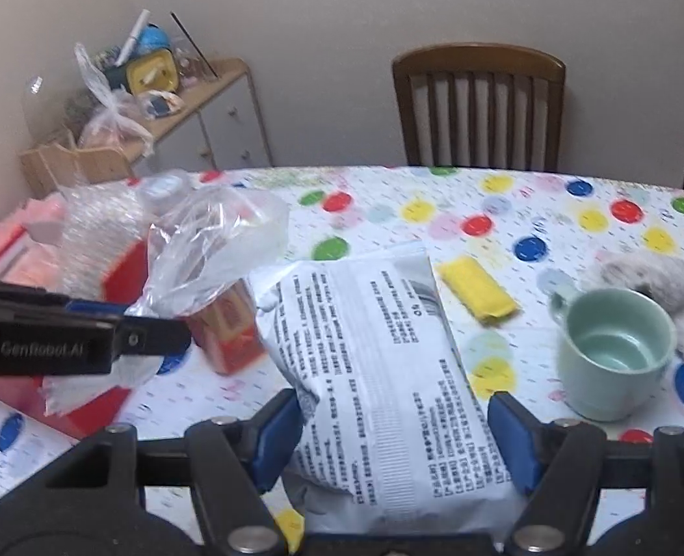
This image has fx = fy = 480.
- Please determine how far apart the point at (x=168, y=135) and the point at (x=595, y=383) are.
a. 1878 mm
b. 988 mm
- b. 988 mm
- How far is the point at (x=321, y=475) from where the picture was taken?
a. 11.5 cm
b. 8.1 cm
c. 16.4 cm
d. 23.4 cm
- a. 11.5 cm
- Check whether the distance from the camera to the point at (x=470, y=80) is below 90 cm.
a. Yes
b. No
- b. No
